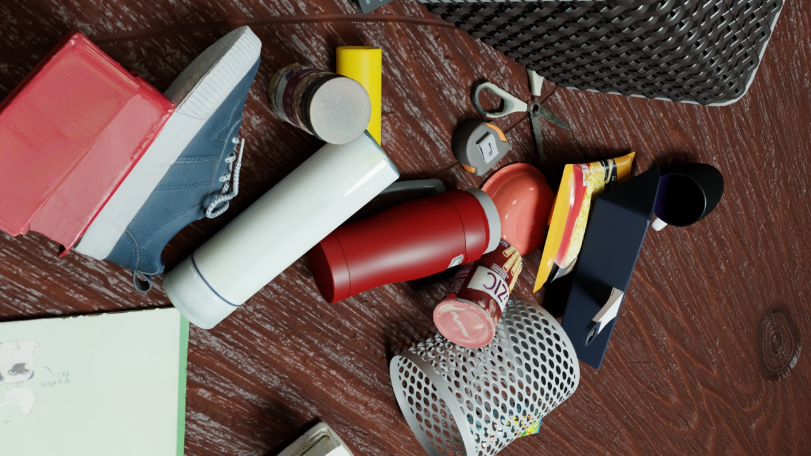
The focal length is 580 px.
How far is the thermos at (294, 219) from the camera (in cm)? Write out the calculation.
Opposite edges: (177, 309), (380, 146)
Real size across the line of sight ≈ 23.9 cm
Apparent size = √((380 - 177)² + (309 - 146)²) = 260 px
Depth = focal length × real size / apparent size = 580 × 23.9 / 260 = 53.3 cm
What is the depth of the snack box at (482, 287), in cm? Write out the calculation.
Opposite edges: (511, 244), (451, 342)
Real size across the line of sight ≈ 13.3 cm
Apparent size = √((511 - 451)² + (342 - 244)²) = 115 px
Depth = focal length × real size / apparent size = 580 × 13.3 / 115 = 67.1 cm
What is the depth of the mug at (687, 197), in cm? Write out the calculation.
Opposite edges: (656, 195), (722, 195)
Real size across the line of sight ≈ 9.9 cm
Apparent size = 722 - 656 = 66 px
Depth = focal length × real size / apparent size = 580 × 9.9 / 66 = 87.0 cm
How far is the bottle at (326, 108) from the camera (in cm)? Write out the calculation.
Opposite edges: (268, 86), (369, 120)
Real size across the line of sight ≈ 9.4 cm
Apparent size = √((369 - 268)² + (120 - 86)²) = 107 px
Depth = focal length × real size / apparent size = 580 × 9.4 / 107 = 51.0 cm
